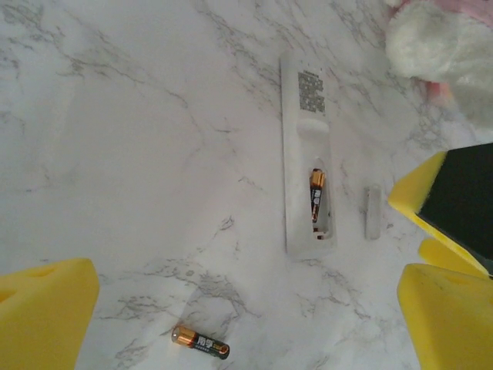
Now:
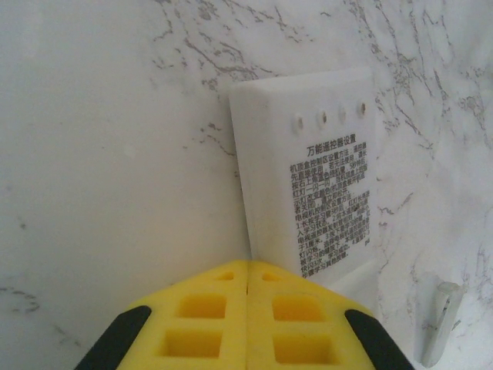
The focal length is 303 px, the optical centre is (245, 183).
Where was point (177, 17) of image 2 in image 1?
[224, 33]
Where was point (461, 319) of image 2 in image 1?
[393, 224]
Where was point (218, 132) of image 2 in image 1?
[238, 69]
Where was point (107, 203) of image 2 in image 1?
[206, 81]
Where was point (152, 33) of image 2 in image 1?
[218, 37]
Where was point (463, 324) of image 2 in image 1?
[396, 229]
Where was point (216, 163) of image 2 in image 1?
[238, 79]
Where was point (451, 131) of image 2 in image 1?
[348, 98]
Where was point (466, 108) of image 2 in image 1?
[355, 89]
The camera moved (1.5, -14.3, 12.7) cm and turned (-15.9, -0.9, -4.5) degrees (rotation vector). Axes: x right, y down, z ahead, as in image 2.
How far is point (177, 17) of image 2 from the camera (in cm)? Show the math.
Same point in image 1: (224, 33)
Lens distortion: small
Without the rotation = (224, 33) rotated by (15.9, 0.9, 4.5) degrees = (243, -93)
Parallax in y = -93 − 17 = -110 px
Pixels from centre = -93 − 183 = -276 px
Depth = (focal length × move down − pixels from centre × move ahead) ÷ parallax = (303 × (-14.3) − (-276) × 12.7) ÷ (-110) = (-4332.9 − (-3505.2)) ÷ (-110) = -827.7 ÷ (-110) = 7.5 cm
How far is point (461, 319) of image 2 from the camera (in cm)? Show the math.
Same point in image 1: (393, 224)
Lens distortion: small
Without the rotation = (393, 224) rotated by (15.9, 0.9, 4.5) degrees = (398, 151)
Parallax in y = 151 − 319 = -168 px
Pixels from centre = 151 − 183 = -32 px
Depth = (focal length × move down − pixels from centre × move ahead) ÷ parallax = (303 × (-14.3) − (-32) × 12.7) ÷ (-168) = (-4332.9 − (-406.4)) ÷ (-168) = -3926.5 ÷ (-168) = 23.4 cm
